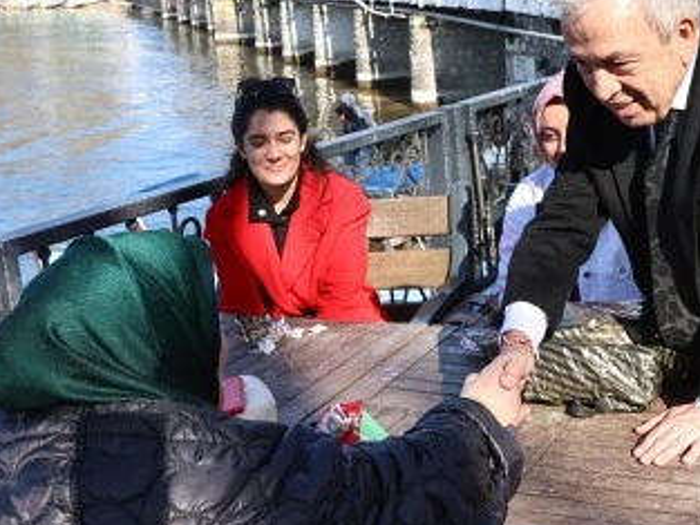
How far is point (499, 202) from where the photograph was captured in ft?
18.0

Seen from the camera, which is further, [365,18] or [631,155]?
[365,18]

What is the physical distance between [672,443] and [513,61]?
24803 millimetres

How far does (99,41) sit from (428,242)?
62.6 m

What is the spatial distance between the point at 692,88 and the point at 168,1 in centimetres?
8148

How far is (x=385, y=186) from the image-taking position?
5.92m

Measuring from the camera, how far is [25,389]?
1.30m

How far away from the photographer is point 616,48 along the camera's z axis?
6.55 ft

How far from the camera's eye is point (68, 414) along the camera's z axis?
4.28 ft

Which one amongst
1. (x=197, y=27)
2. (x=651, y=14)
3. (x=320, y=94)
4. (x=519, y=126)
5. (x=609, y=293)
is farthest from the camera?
(x=197, y=27)

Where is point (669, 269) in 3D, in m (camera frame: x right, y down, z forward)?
(0.65, 0.01, 2.23)

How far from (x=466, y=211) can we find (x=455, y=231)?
368mm

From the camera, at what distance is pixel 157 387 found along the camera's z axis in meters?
1.33

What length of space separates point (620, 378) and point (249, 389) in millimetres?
755

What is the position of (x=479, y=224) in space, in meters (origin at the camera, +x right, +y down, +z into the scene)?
(0.58, -0.17, 5.00)

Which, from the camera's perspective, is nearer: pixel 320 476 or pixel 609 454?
pixel 320 476

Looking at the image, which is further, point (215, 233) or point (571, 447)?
point (215, 233)

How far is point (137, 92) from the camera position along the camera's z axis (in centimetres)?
3959

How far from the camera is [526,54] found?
1000 inches

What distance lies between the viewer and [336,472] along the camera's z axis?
135 centimetres

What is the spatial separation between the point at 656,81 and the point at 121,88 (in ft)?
132

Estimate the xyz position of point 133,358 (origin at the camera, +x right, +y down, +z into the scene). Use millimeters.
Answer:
(-245, 110, 1312)

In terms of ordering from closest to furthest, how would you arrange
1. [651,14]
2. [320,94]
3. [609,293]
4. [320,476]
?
[320,476] < [651,14] < [609,293] < [320,94]
